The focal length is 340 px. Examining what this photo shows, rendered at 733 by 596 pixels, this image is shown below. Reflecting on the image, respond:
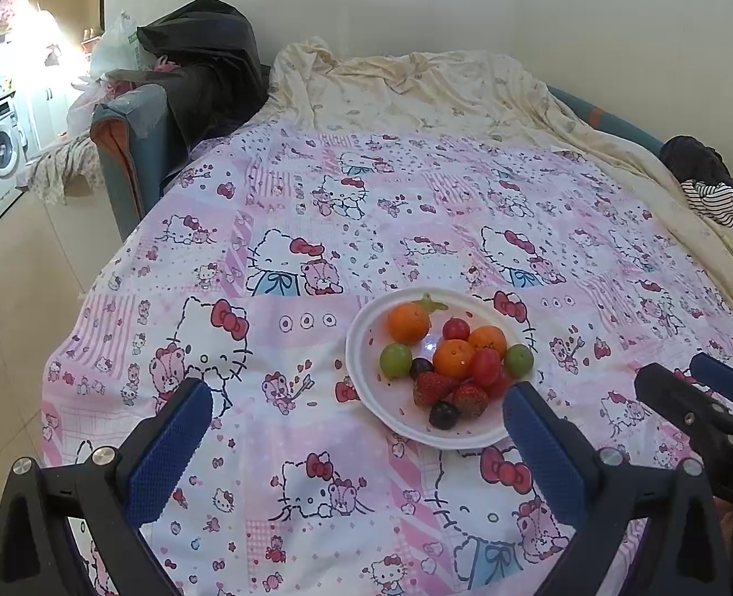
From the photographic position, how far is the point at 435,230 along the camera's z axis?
1.667 feet

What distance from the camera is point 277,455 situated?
0.773 feet

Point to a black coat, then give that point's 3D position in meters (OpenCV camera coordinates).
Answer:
(171, 111), at (-0.345, -0.329, 0.470)

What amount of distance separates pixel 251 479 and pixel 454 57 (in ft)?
5.394

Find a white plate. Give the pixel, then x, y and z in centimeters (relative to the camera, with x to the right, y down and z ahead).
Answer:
[363,367], at (-0.3, 6.5, 31.7)

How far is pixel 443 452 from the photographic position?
0.885 feet

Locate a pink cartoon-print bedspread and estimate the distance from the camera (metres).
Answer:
[355, 205], 0.528 metres

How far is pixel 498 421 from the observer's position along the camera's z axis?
291mm

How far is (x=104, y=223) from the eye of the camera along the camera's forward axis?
0.624 m

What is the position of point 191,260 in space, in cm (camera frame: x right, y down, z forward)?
(-20.1, -4.1, 35.6)

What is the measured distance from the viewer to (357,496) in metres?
0.233

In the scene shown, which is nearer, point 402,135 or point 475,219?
point 475,219

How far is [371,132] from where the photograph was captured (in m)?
0.862

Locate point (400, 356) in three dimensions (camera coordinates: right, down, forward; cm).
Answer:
(3.2, 5.5, 32.1)

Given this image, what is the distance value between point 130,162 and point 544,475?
1.786ft

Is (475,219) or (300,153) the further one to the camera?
(300,153)

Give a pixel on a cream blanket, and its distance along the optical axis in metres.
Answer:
(438,88), 1.186 metres

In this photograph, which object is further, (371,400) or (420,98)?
(420,98)

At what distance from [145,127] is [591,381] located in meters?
0.689

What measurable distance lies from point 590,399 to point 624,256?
366 millimetres

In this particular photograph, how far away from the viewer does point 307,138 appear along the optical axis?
0.742 metres
